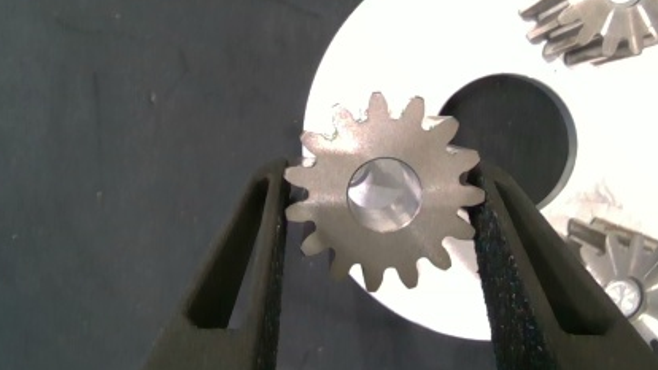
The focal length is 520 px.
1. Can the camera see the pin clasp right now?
nope
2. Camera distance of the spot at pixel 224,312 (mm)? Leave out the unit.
86
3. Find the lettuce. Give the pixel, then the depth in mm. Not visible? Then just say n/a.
n/a
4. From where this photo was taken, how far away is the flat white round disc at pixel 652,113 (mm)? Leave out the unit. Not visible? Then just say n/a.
177
